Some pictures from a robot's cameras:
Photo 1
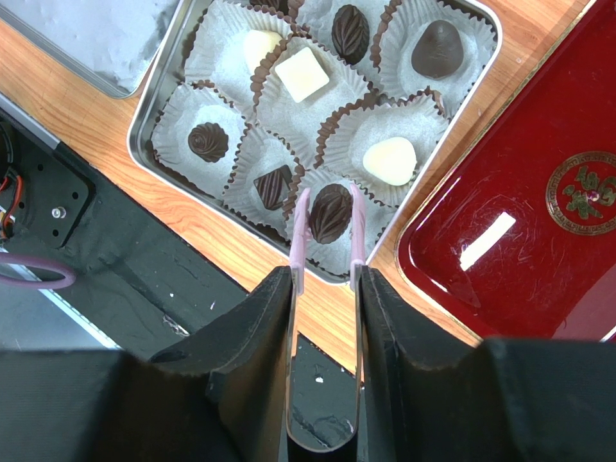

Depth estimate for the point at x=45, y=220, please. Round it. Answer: Its depth is about 37 centimetres.
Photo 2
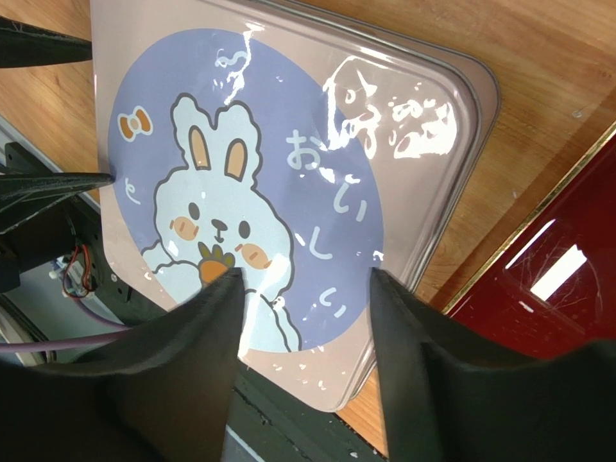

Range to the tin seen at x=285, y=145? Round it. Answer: It's about 17 centimetres away.
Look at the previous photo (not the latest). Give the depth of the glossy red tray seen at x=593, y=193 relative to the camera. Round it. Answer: I'd say 26 centimetres.
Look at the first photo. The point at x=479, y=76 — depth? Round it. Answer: The depth is 23 centimetres.
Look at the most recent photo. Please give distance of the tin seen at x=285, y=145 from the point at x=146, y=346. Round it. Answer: approx 11 centimetres
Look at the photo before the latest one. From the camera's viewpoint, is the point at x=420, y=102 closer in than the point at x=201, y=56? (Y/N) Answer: Y
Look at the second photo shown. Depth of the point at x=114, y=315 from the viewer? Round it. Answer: Depth: 43 centimetres.
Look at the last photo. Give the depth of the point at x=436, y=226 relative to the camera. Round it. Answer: Close to 15 centimetres.
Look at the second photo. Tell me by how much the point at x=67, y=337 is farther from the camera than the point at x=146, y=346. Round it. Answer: I'd say 46 centimetres.
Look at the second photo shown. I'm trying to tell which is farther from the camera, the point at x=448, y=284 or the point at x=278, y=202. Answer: Probably the point at x=448, y=284.
